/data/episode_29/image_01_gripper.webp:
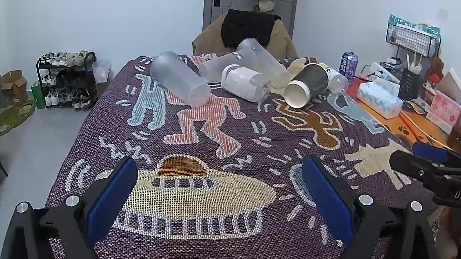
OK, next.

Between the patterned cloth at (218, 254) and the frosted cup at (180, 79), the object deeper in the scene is the frosted cup.
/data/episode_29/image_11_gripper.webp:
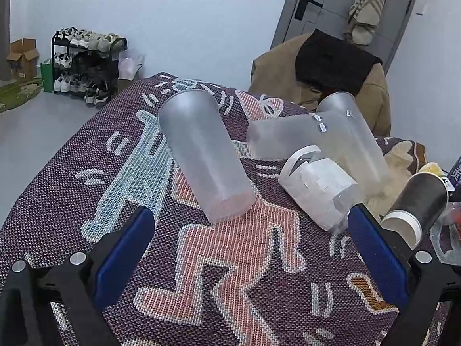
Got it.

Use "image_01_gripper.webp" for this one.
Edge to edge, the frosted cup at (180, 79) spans 70 mm.
